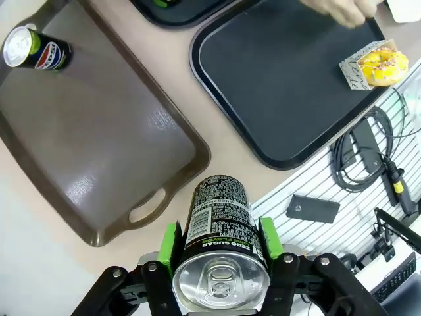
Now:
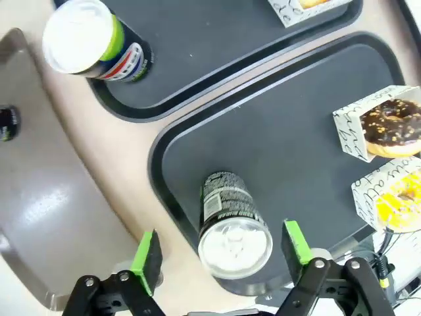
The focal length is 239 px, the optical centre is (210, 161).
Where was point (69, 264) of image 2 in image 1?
[117, 174]
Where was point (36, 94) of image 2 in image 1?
[89, 25]
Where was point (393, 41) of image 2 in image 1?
out of view
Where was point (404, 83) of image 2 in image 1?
out of view
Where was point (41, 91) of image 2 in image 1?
[93, 22]
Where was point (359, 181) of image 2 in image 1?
[344, 60]
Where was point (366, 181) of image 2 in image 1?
[349, 58]
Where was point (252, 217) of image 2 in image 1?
moved
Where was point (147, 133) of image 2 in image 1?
[185, 37]
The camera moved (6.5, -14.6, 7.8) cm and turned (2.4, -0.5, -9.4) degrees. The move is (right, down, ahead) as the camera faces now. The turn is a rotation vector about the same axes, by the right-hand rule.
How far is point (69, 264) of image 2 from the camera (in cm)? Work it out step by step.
Match in image 1: (117, 174)
Lens distortion: too large to triangulate
Estimated depth ≈ 30.1 cm
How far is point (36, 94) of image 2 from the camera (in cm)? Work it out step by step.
Match in image 1: (89, 25)
Lens distortion: too large to triangulate
Estimated depth ≈ 23.4 cm
